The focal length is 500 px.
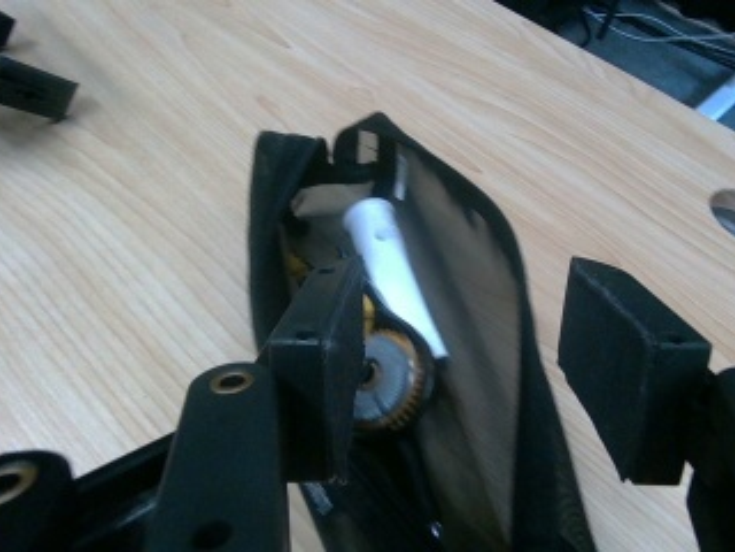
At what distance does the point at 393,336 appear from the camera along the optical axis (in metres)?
0.197

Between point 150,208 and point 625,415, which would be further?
point 150,208

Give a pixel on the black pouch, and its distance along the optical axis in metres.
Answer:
[481,302], 0.244 metres

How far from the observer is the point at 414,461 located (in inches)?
7.66

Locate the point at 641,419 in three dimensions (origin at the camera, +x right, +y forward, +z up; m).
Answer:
(0.041, 0.071, -0.021)

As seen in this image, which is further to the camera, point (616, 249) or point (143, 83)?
point (143, 83)

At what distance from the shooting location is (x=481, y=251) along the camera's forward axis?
0.193 m

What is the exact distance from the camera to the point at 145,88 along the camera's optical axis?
0.332m

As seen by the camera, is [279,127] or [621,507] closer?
[621,507]

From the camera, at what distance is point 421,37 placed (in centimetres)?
39.0

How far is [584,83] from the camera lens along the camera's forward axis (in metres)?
0.368

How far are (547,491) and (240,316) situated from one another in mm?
156

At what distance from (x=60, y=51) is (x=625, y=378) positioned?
402 millimetres

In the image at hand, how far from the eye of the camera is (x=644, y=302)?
7.9 centimetres

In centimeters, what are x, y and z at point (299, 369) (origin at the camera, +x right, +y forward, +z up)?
(-1.0, 7.3, -1.3)

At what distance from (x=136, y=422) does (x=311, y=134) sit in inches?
7.48

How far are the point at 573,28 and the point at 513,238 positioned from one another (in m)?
1.737

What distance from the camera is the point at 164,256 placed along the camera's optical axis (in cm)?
25.4
